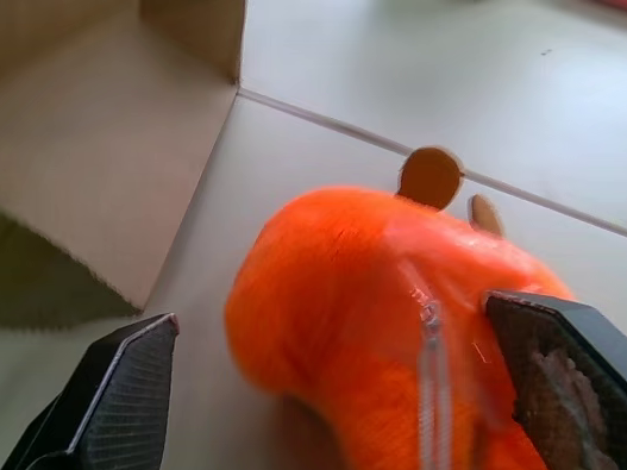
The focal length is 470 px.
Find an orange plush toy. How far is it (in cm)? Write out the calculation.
Location: (356, 318)
Opposite edges: (231, 349), (504, 366)
Size in the image = sqrt((504 - 231)^2 + (366 - 349)^2) = 274 px
True size ≈ 6.3 cm
Depth = focal length * true size / size in the image = 470 * 6.3 / 274 = 10.8 cm
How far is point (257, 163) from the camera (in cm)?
18.5
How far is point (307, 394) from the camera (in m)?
0.11
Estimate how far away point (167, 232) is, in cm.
15.6
